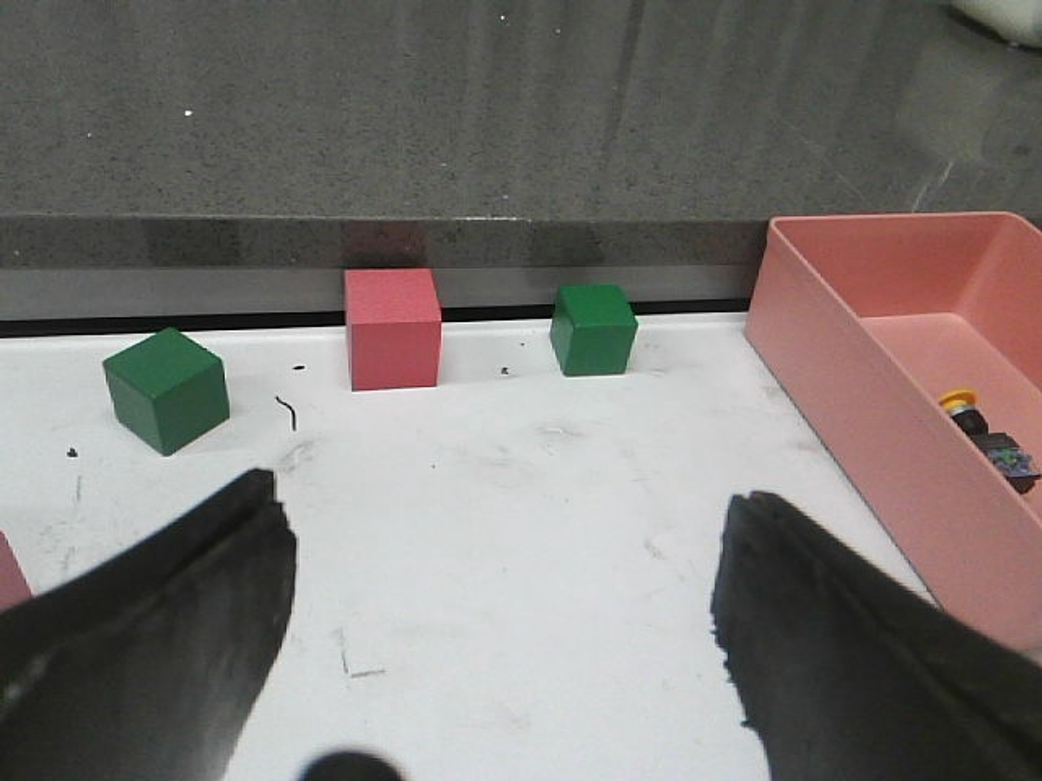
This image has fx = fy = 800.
Sweeping across the image from its left edge, which of the green cube at x=165, y=381 or the pink cube at x=393, y=305 would the gripper draw level with first?
Answer:
the green cube
Which arrow key, left or right, moves a cursor on this image from the pink cube at x=393, y=305 toward the green cube at x=165, y=381?
Answer:
left
In a top-bottom mirrored copy of this photo, which side shows the pink bin at x=881, y=313, right or left?
Answer:
right
